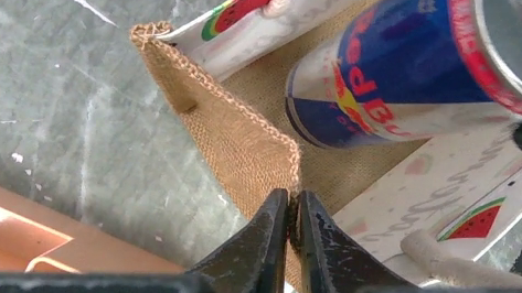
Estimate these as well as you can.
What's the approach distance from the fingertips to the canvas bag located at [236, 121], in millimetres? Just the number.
30
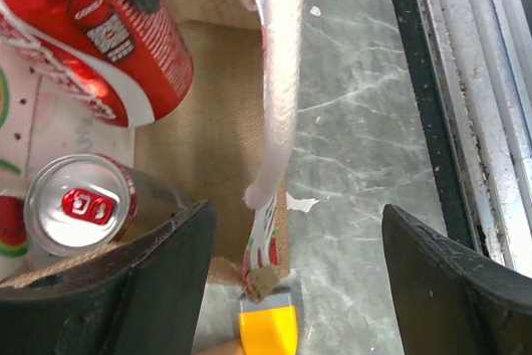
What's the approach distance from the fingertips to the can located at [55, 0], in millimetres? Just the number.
37
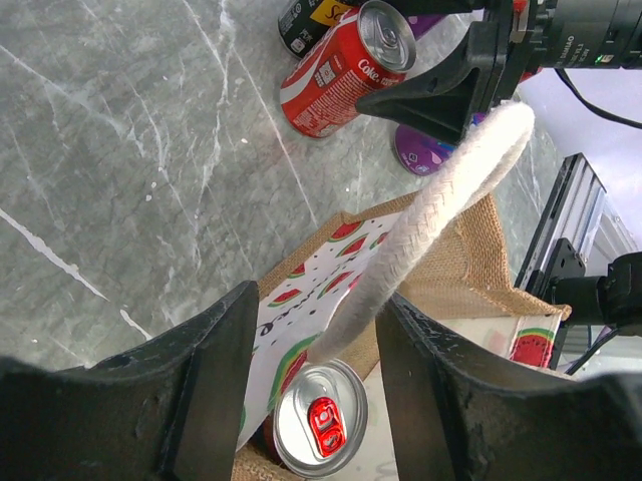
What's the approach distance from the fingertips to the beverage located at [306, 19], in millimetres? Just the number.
273
